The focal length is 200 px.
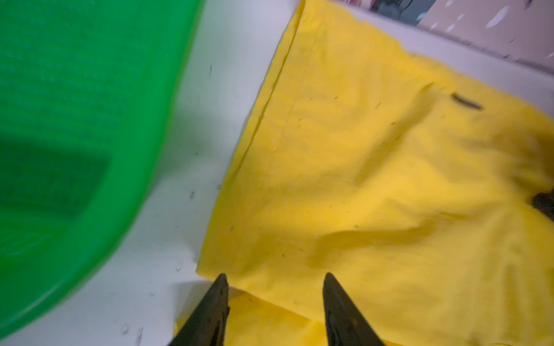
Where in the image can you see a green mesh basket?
(68, 118)

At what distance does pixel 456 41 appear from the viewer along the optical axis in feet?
1.153

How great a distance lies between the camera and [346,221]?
0.592 ft

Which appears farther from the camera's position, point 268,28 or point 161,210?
point 268,28

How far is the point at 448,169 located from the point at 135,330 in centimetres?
31.7

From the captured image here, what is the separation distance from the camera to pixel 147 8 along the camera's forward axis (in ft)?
0.629

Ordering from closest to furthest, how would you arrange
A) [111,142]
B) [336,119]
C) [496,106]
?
[111,142], [336,119], [496,106]

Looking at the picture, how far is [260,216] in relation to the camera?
16.9 centimetres

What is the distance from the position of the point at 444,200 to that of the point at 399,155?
0.064m

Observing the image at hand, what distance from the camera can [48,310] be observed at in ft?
0.422

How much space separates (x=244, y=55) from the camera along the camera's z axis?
21.2 cm

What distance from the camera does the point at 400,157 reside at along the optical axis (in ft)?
0.680

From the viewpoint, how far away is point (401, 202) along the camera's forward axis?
0.643 ft

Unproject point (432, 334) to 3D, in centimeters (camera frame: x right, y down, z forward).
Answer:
(12.6, 12.2, 16.4)

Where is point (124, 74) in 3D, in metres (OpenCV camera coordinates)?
(-0.134, -0.081, 0.171)

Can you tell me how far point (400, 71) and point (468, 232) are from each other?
183 mm

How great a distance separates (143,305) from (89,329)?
0.106ft

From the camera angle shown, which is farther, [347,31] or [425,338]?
[347,31]
